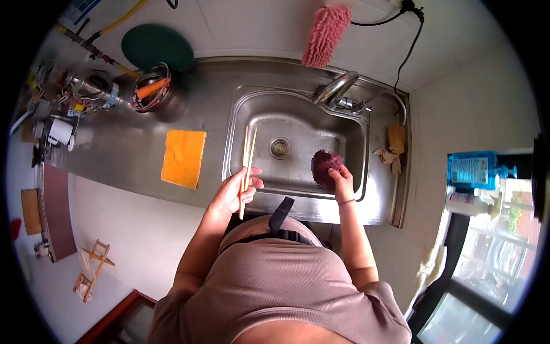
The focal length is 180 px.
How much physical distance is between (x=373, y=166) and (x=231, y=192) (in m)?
0.56

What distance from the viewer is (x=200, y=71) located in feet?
2.02

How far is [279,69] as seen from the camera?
2.134 feet

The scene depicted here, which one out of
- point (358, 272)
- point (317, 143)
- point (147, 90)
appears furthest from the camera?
point (317, 143)

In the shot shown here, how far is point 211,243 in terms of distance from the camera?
38.4 centimetres

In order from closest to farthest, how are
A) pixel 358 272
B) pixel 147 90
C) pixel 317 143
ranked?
pixel 358 272, pixel 147 90, pixel 317 143

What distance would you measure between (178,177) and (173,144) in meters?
0.14

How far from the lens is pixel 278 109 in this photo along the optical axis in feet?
2.33

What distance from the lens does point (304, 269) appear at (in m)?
0.26

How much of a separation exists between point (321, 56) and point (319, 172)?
37.2 cm

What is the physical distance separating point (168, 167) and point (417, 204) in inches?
40.17

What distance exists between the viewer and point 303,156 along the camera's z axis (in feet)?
2.75

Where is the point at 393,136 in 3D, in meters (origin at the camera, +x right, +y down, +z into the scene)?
(0.500, -0.181, 0.616)

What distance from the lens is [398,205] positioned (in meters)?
0.63

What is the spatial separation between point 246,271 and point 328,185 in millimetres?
391

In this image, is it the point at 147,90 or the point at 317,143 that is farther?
the point at 317,143

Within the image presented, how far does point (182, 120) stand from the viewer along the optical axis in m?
0.64

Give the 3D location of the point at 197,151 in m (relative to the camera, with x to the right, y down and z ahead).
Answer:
(-0.299, -0.102, 0.614)

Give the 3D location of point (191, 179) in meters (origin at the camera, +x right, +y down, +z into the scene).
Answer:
(-0.324, 0.004, 0.618)

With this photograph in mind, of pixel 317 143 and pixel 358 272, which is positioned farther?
pixel 317 143

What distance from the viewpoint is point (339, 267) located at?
292 millimetres

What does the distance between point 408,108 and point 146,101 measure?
1.20 meters
